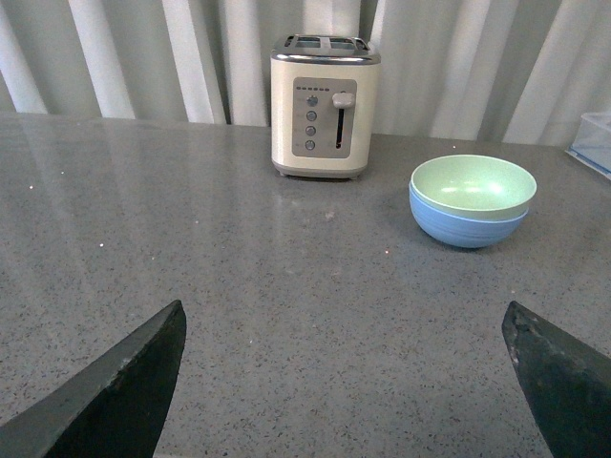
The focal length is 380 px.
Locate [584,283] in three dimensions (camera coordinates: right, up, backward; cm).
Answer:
(29.7, -5.2, -40.1)

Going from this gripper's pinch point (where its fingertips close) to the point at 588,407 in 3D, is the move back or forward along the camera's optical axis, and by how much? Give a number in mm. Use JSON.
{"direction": "back", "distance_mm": 28}

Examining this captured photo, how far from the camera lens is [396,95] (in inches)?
29.11

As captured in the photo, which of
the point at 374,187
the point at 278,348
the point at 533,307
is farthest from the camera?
the point at 374,187

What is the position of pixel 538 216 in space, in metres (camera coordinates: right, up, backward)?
(0.322, 0.026, -0.521)

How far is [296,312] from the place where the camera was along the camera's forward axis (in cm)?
35.3

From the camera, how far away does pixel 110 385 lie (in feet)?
0.224

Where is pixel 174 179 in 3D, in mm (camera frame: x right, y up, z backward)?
(-202, 85, -587)

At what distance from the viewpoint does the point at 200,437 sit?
25.3cm

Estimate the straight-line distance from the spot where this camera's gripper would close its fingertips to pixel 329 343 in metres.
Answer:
0.233

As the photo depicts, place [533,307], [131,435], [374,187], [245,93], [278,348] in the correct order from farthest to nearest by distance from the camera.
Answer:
[245,93]
[374,187]
[533,307]
[278,348]
[131,435]

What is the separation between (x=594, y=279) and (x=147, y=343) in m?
0.479

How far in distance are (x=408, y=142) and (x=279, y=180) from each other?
1.031ft

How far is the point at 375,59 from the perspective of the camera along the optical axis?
0.495m

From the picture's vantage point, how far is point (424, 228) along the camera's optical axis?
1.475 ft

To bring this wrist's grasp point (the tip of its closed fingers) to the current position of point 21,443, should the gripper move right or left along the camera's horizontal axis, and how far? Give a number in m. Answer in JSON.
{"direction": "left", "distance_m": 0.051}

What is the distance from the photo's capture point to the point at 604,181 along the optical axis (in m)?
0.629

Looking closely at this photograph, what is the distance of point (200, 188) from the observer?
1.850ft

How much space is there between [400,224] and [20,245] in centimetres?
45.1

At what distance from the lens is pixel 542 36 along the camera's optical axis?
2.212 feet

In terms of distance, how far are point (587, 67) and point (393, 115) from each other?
0.354 metres

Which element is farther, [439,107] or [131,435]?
[439,107]

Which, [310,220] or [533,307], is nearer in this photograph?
[533,307]

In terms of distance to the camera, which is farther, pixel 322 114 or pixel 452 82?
pixel 452 82

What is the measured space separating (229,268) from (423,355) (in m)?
0.210

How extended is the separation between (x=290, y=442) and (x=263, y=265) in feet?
0.632

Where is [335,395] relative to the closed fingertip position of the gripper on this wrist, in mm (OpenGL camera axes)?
(14, -98, -181)
